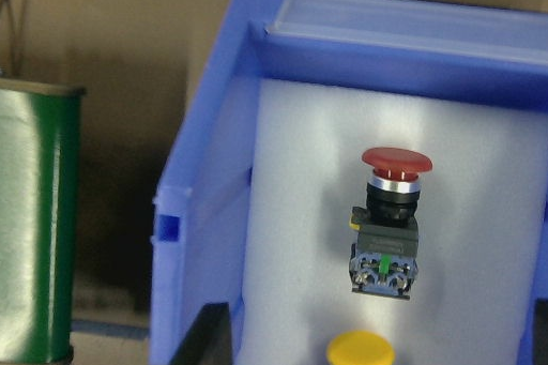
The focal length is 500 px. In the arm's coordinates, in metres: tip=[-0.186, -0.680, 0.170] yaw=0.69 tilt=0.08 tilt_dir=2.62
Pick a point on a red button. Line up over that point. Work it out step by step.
Red button: at (394, 164)
Going straight down, the gripper lands at: (371, 235)
Error right in the picture ~ 0.013 m
Error up in the picture ~ 0.037 m
Picture right, in the arm's axes = (cos(yaw), sin(yaw)) = (cos(0.69), sin(0.69)) = (0.771, 0.637)
Picture up, in the arm's axes = (-sin(yaw), cos(yaw)) = (-0.637, 0.771)
Move = error right * picture right + error up * picture up = 0.013 * (0.771, 0.637) + 0.037 * (-0.637, 0.771) = (-0.014, 0.037) m
Target = tip + move = (-0.186, -0.680) + (-0.014, 0.037) = (-0.200, -0.643) m
Distance to move = sqrt((-0.014)**2 + 0.037**2) = 0.040 m
Lined up to begin with (within 0.02 m)? 0.040 >= 0.02, so no
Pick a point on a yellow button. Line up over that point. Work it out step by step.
Yellow button: at (360, 354)
Going straight down, the gripper lands at: (371, 235)
Error right in the picture ~ -0.008 m
Error up in the picture ~ -0.071 m
Picture right, in the arm's axes = (cos(yaw), sin(yaw)) = (cos(0.69), sin(0.69)) = (0.771, 0.637)
Picture up, in the arm's axes = (-sin(yaw), cos(yaw)) = (-0.637, 0.771)
Move = error right * picture right + error up * picture up = -0.008 * (0.771, 0.637) + (-0.071) * (-0.637, 0.771) = (0.039, -0.060) m
Target = tip + move = (-0.186, -0.680) + (0.039, -0.060) = (-0.147, -0.740) m
Distance to move = sqrt(0.039**2 + (-0.060)**2) = 0.072 m
Lined up to begin with (within 0.02 m)? 0.072 >= 0.02, so no
